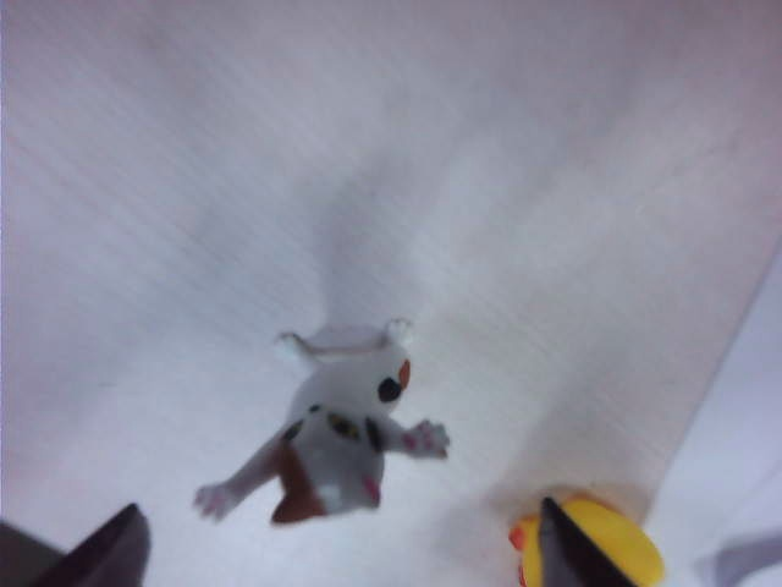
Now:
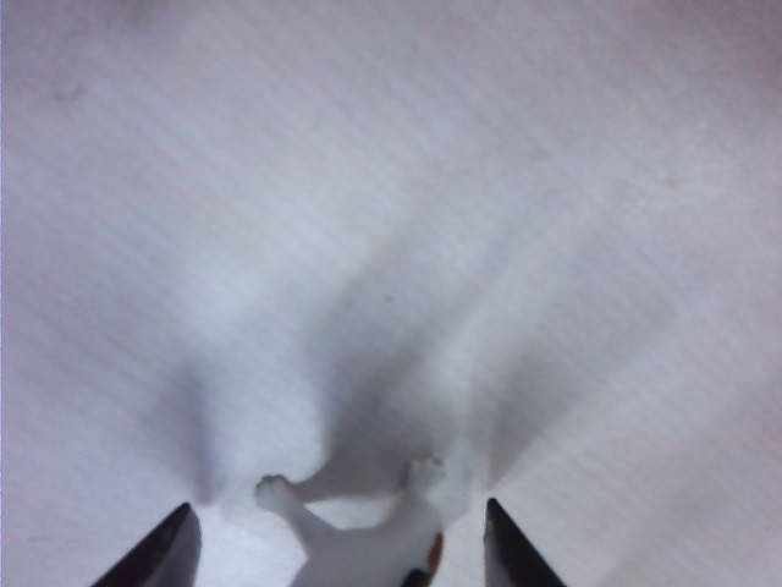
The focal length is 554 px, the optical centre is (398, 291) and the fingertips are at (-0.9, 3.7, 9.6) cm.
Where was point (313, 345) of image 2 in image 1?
[318, 228]
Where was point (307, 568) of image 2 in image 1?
[309, 381]
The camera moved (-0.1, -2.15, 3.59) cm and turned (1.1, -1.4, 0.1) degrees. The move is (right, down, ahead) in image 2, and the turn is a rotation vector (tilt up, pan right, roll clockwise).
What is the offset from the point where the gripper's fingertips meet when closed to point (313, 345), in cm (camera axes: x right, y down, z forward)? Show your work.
In image 1: (318, 228)
Lens distortion: small
With the camera's turn undone = (318, 228) rotated by (-1.1, 1.4, -0.1) degrees = (332, 239)
Disparity in y = 239 - 345 = -106 px
Pixels from centre = 239 - 291 = -52 px
Depth = (focal length * move down - pixels from centre * move ahead) / disparity = (554 * (-2.15) - (-52) * 3.59) / (-106) = (-1191.1 - (-186.68)) / (-106) = -1004.42 / (-106) = 9.5 cm
Right of the camera = (x - centre x) * depth / focal length = (313 - 398) * 9.5 / 554 = -1.5 cm
Down from the camera = (y - centre y) * depth / focal length = (345 - 291) * 9.5 / 554 = 0.9 cm
From the fingertips = (right, down, depth) - fingertips = (-1.5, 0.9, 9.5) - (-0.9, 3.7, 9.6) = (-0.6, -2.8, -0.1) cm
Is that point where the fingertips would close? no
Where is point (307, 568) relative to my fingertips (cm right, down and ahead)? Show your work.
In image 1: (309, 381)
Lens distortion: small
With the camera's turn undone = (309, 381) rotated by (-1.1, 1.4, -0.1) degrees = (323, 392)
Disparity in y = 392 - 568 = -176 px
Pixels from centre = 392 - 291 = 101 px
Depth = (focal length * move down - pixels from centre * move ahead) / disparity = (554 * (-2.15) - 101 * 3.59) / (-176) = (-1191.1 - 362.59) / (-176) = -1553.69 / (-176) = 8.8 cm
Right of the camera = (x - centre x) * depth / focal length = (307 - 398) * 8.8 / 554 = -1.4 cm
Down from the camera = (y - centre y) * depth / focal length = (568 - 291) * 8.8 / 554 = 4.4 cm
From the fingertips = (right, down, depth) - fingertips = (-1.4, 4.4, 8.8) - (-0.9, 3.7, 9.6) = (-0.5, 0.7, -0.8) cm
Is that point where the fingertips would close? yes
